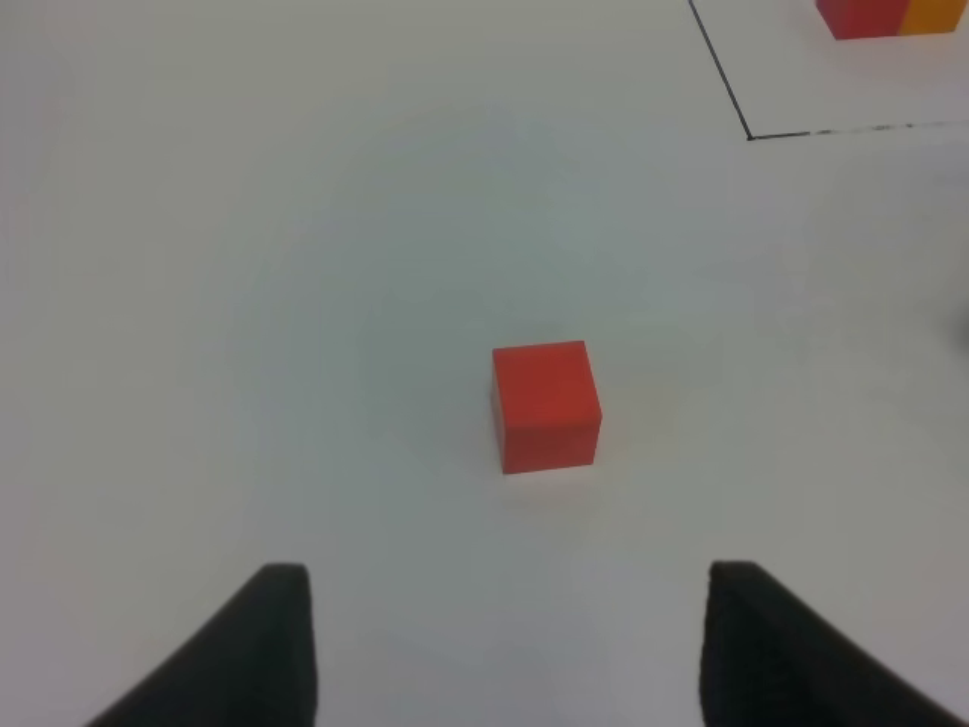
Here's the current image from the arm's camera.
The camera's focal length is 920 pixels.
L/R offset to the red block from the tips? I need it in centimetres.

Right 1.8 cm.

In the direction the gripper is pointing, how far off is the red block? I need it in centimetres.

Around 21.7 cm.

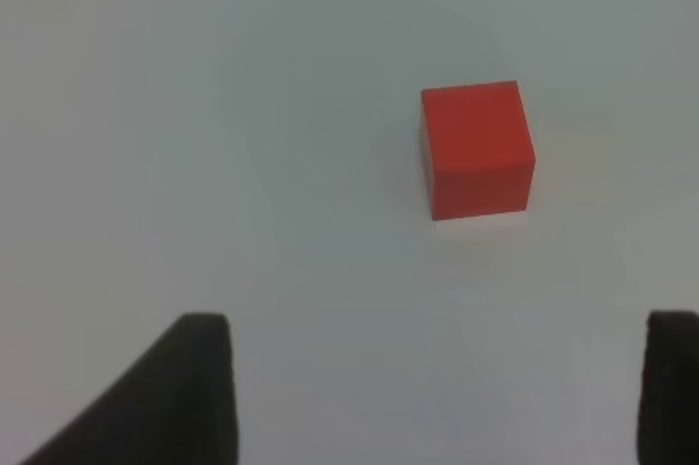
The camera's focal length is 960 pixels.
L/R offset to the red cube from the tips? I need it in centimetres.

Right 1.8 cm.

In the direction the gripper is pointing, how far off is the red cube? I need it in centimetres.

Around 21.6 cm.

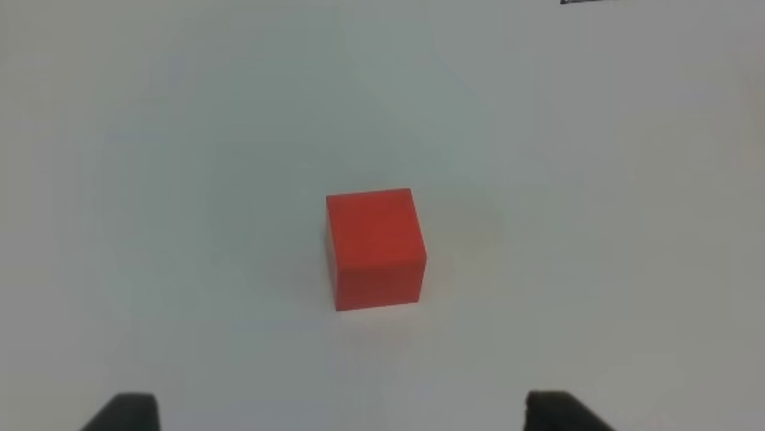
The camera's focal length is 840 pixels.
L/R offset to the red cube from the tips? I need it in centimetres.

Right 1.8 cm.

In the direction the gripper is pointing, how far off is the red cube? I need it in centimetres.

Around 21.6 cm.

